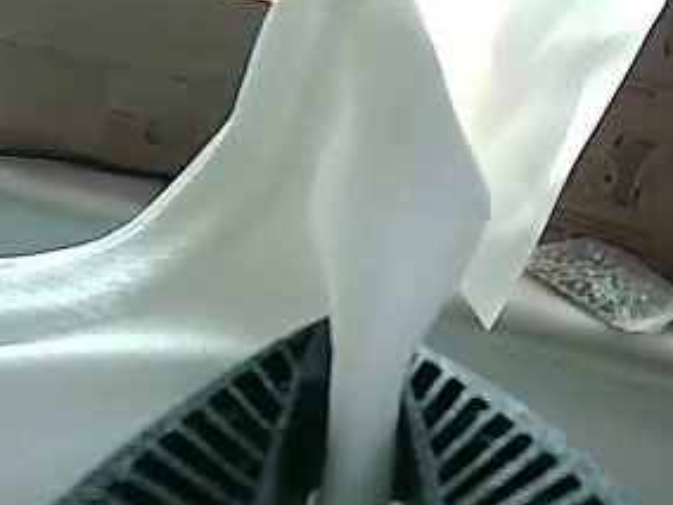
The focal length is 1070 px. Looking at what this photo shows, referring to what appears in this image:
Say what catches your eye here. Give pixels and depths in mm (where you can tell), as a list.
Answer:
- white shirt (131, 352)
- cardboard box (122, 43): 445 mm

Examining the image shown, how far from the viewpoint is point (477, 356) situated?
1.506 ft

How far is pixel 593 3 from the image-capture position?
37.7 cm

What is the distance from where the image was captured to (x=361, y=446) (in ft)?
0.433

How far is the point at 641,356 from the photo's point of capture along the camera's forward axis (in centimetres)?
44.6

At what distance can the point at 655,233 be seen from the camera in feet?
1.562

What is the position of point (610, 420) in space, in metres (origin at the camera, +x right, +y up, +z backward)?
(0.120, -0.074, -0.466)

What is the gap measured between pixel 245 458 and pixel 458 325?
34.9 cm

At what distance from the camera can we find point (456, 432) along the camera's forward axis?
11.3 centimetres

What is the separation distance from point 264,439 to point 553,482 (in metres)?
0.031

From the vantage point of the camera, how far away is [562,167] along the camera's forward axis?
374 mm

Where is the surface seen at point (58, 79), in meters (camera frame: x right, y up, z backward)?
(-0.115, 0.072, -0.453)

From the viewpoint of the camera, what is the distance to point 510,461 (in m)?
0.106

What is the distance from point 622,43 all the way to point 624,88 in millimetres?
88
